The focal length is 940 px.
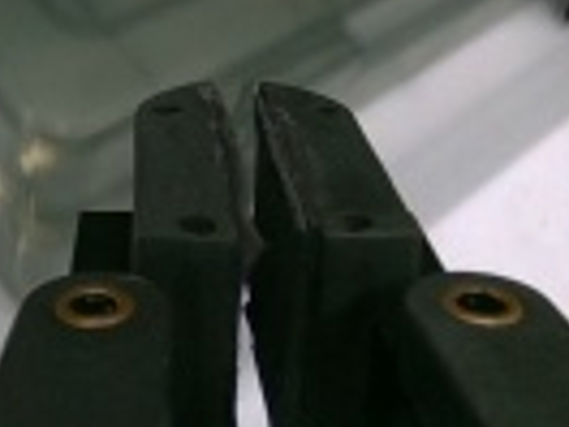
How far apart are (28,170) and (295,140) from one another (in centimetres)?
3.3

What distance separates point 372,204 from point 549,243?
11.3cm

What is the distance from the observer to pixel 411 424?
7.8cm

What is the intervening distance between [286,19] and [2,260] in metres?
0.06

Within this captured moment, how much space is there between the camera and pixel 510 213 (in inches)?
7.52

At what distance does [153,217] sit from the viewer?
0.08 m

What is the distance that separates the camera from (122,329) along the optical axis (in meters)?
0.07

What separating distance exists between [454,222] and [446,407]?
12.0 cm

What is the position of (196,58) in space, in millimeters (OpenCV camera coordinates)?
(-11, -19, 111)

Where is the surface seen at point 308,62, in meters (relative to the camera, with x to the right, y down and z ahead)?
(0.003, -0.022, 0.135)

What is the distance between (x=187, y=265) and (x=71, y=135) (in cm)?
3.4

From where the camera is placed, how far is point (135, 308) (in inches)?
2.87

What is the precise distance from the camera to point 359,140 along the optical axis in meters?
0.10

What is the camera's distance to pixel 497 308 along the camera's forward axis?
7.7cm

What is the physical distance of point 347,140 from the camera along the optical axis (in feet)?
0.32

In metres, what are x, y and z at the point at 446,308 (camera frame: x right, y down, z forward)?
(0.012, 0.007, 0.075)

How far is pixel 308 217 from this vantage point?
3.29 inches
